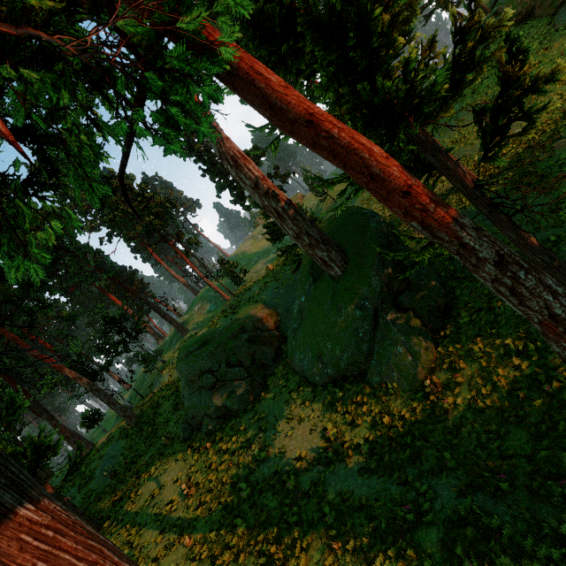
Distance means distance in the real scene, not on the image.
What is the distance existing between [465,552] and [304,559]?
449 centimetres

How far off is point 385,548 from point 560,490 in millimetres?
4375

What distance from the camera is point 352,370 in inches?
533

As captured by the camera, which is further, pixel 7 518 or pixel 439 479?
pixel 439 479

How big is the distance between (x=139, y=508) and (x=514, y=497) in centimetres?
1622

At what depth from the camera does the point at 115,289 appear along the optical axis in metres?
59.7

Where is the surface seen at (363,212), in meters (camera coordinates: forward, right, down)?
(15.75, 4.50, -3.91)

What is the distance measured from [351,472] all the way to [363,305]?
267 inches

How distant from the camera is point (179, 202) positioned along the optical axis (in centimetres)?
7212

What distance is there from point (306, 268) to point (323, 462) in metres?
10.6

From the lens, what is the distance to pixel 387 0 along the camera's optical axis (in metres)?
7.61

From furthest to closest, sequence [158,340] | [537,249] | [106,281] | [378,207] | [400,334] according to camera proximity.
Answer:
[106,281] > [158,340] > [378,207] > [400,334] > [537,249]

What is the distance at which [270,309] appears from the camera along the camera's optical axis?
22.1 metres

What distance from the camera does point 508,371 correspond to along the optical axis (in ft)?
31.5

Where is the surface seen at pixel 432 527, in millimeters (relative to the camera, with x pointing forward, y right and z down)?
(7148, 3786, 6177)

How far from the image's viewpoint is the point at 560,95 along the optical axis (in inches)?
840

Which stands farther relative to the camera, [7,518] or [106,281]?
[106,281]

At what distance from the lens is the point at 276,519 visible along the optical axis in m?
9.99

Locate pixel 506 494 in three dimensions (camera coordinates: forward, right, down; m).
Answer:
(7.08, 5.59, 5.30)

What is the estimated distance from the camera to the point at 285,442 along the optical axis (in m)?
12.8

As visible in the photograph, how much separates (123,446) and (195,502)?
42.8 feet

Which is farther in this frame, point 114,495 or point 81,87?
point 114,495

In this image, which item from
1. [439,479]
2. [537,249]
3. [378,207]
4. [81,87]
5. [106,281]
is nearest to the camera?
[81,87]
